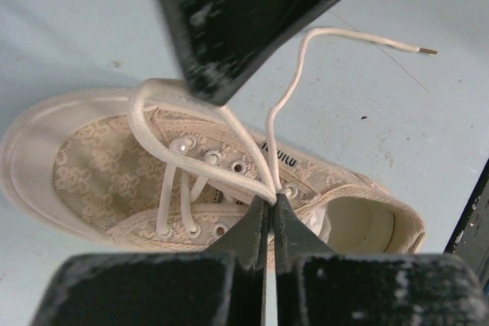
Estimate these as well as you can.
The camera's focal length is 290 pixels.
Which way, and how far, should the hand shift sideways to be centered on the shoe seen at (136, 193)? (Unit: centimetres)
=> left: 8.1
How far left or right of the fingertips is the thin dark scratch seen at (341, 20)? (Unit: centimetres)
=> right: 5.6
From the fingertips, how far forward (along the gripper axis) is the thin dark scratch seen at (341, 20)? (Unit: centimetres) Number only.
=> 16.0
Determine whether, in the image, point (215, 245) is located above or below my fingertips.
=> below
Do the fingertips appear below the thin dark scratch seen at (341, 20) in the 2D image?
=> yes
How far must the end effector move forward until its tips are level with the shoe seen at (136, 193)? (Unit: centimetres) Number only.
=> 1.5
